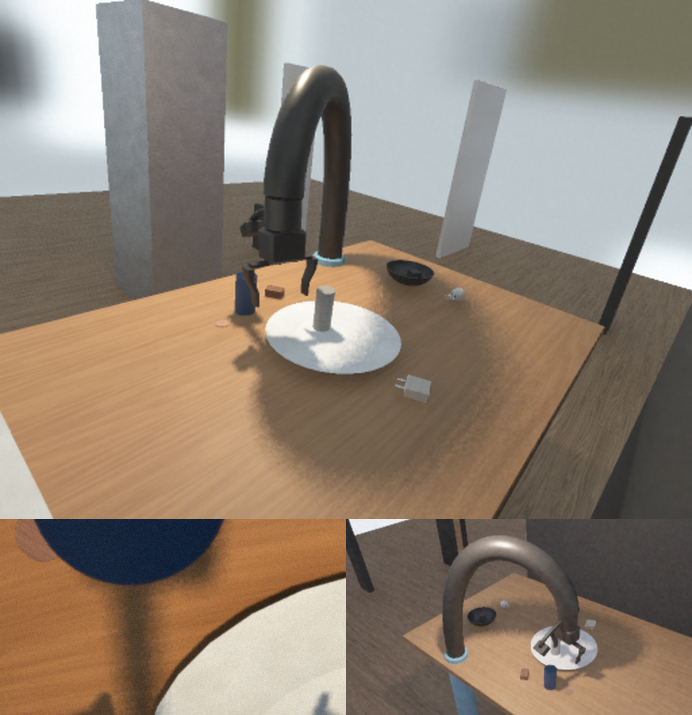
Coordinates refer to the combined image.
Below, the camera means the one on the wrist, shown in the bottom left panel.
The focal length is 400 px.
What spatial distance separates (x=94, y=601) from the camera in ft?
0.604

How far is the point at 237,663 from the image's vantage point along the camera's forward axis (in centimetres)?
17.6

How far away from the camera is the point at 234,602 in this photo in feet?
0.578

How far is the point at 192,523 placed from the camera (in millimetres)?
79

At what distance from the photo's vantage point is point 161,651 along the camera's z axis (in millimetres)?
194

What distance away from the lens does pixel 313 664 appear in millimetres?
179
